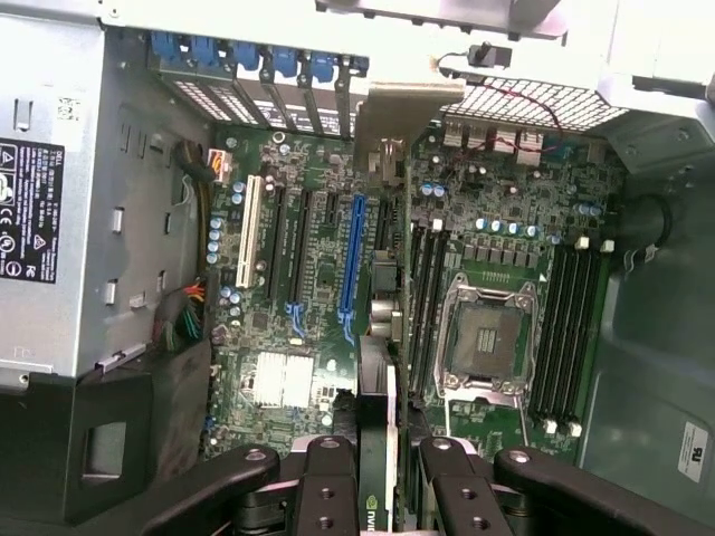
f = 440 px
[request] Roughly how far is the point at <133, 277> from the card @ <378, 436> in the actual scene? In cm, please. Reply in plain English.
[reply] approx 19.1 centimeters
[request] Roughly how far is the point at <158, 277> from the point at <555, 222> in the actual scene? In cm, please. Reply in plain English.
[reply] approx 29.8 centimeters
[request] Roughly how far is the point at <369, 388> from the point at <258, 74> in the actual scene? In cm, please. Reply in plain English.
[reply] approx 18.4 centimeters
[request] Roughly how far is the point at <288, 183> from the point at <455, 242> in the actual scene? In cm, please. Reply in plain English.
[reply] approx 13.9 centimeters
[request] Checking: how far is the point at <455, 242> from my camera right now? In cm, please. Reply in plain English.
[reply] Maybe 35.0 centimeters.
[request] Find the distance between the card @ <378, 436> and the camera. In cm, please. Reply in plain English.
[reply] It's roughly 12.6 centimeters from the lens.
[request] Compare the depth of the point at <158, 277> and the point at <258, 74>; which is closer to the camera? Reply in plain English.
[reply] Pretty sure it's the point at <258, 74>.
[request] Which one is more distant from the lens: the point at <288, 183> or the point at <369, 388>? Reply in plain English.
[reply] I'd go with the point at <288, 183>.
